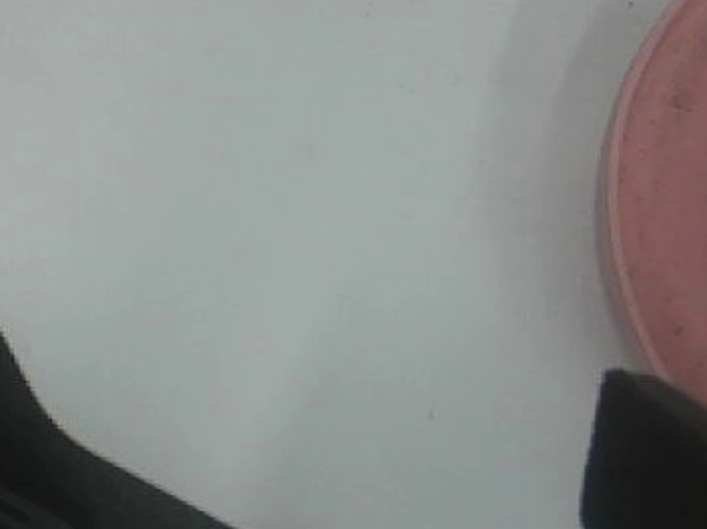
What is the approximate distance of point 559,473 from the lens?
1.059 feet

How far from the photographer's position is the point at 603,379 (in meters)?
0.122

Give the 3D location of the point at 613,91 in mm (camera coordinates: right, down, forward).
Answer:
(86, -58, 337)

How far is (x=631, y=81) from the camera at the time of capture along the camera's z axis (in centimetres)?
31.2

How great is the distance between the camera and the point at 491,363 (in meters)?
0.323

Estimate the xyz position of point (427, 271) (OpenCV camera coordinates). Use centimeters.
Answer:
(2.3, 0.2, 32.3)

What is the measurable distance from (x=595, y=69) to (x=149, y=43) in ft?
0.484

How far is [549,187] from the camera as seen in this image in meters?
0.331

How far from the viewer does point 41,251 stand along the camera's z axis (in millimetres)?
307

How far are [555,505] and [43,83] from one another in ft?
0.682

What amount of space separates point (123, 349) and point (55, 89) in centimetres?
8.6

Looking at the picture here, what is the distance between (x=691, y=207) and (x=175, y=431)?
0.580 ft

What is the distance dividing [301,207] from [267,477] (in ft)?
0.276

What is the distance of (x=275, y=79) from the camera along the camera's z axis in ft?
1.054

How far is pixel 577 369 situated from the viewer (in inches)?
12.85

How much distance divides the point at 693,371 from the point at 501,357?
0.190 feet

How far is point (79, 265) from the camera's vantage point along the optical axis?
1.012 ft

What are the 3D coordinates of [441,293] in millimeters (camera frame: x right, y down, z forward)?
(28, 9, 323)
